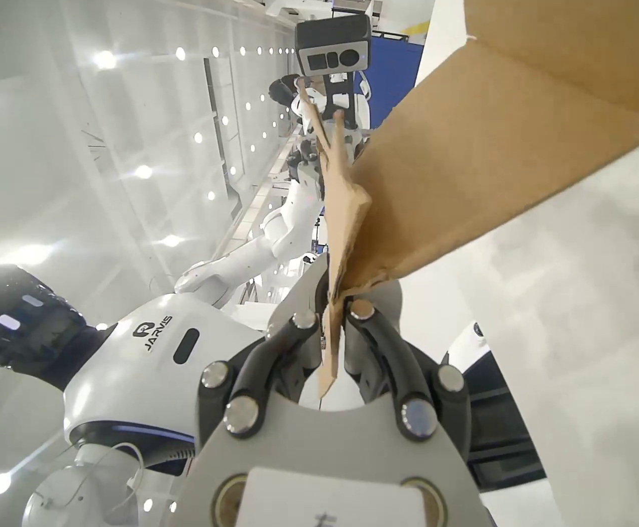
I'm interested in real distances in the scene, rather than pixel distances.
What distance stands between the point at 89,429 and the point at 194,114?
5.758m

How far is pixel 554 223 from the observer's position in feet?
0.652

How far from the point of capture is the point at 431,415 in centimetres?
5.6

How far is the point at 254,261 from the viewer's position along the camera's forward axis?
0.643 meters

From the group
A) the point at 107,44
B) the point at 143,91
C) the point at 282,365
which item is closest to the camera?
the point at 282,365

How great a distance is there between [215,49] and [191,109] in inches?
62.02

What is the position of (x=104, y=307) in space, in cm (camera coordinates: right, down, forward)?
(-317.7, 66.4, 352.2)

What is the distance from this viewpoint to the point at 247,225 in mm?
6245

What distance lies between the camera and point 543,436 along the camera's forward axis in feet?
0.634

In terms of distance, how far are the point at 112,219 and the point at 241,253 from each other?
4.060 metres

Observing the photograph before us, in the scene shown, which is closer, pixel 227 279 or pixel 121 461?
pixel 121 461

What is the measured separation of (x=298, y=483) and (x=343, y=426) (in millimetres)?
15

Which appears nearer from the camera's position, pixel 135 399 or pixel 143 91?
pixel 135 399

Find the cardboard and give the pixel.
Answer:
(480, 149)

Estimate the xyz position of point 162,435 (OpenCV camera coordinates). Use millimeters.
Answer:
(-248, 274, 379)

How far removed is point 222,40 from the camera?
16.045ft

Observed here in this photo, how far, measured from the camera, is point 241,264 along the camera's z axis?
650mm

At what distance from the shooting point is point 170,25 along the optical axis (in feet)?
12.111
